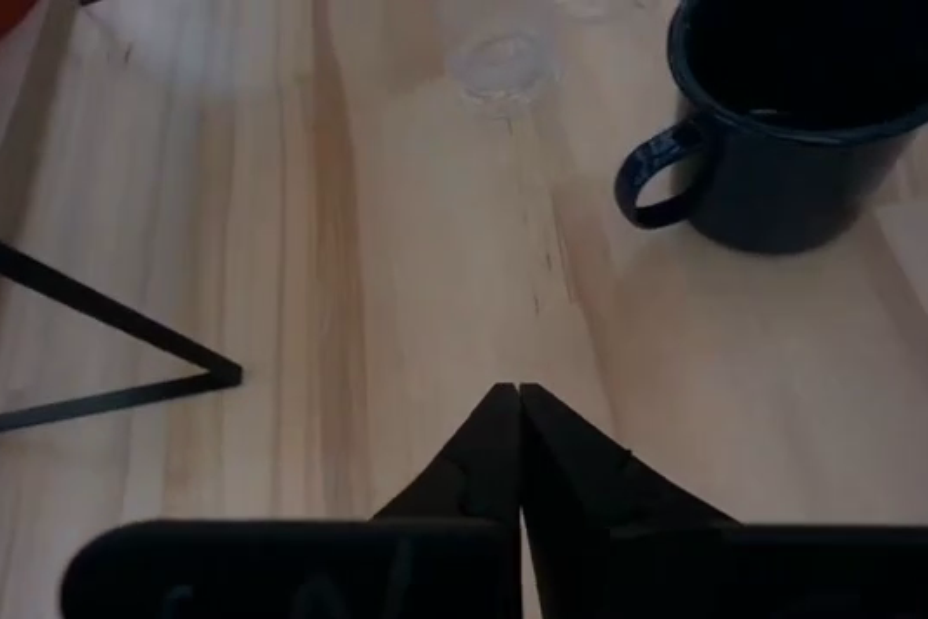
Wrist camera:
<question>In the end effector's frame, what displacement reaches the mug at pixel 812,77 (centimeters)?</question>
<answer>right 13.7, up 7.1 and forward 16.9</answer>
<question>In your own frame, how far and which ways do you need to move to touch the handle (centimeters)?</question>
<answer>right 7.0, up 4.6 and forward 13.2</answer>
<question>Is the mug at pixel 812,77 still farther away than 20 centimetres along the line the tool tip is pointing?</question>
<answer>No.</answer>
